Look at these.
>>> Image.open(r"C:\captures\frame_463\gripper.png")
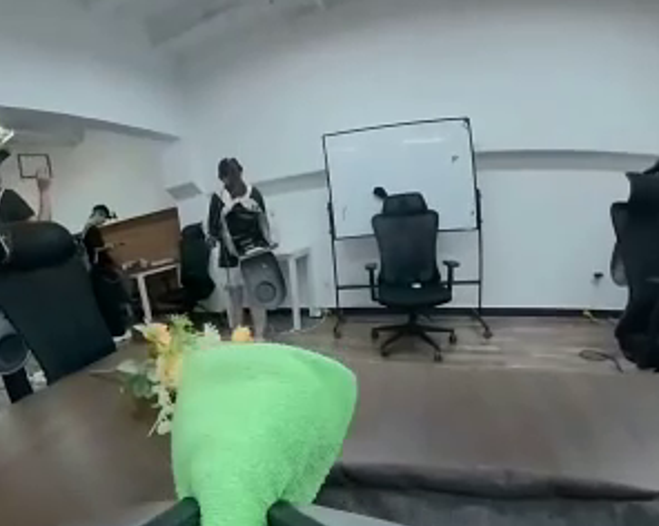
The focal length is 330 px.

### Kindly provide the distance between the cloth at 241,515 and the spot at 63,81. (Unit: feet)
10.0 ft.

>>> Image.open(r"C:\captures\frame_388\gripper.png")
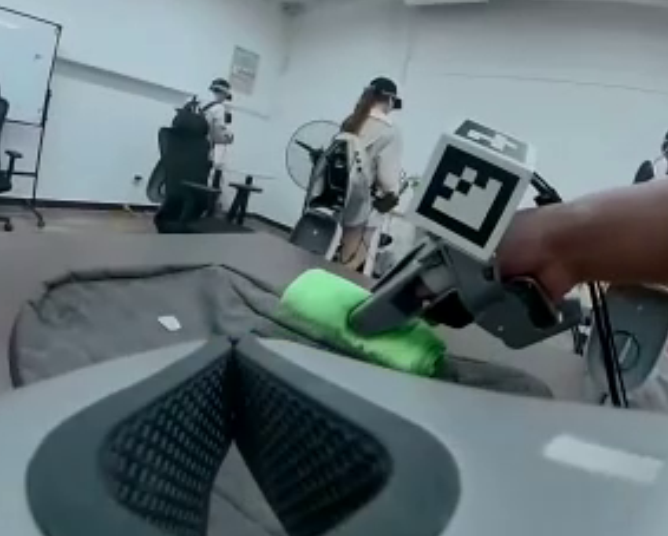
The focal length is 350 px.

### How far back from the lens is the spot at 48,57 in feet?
6.0 ft.

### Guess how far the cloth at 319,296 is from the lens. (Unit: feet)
1.1 ft.

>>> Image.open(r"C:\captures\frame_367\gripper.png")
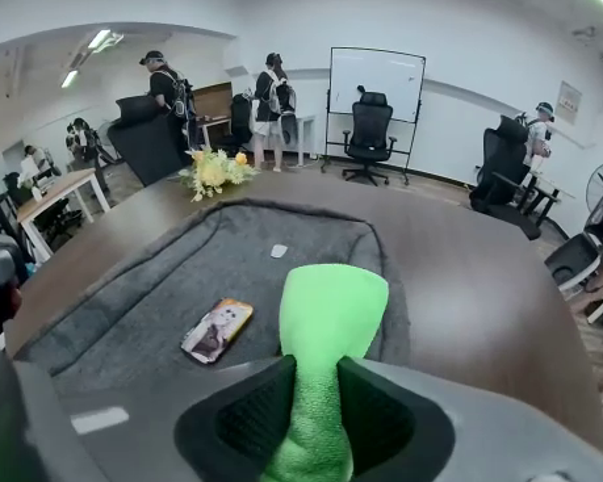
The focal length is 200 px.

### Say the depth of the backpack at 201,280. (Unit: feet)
0.7 ft.

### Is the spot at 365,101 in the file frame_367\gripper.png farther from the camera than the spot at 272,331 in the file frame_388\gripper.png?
Yes.

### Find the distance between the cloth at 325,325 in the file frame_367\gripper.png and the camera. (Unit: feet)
0.3 ft.

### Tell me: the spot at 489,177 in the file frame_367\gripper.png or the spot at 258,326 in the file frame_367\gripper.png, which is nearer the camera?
The spot at 258,326 in the file frame_367\gripper.png.

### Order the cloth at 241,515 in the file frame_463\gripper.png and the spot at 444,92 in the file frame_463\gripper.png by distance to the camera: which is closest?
The cloth at 241,515 in the file frame_463\gripper.png.

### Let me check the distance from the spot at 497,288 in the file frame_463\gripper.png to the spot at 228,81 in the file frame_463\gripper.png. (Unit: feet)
10.5 ft.

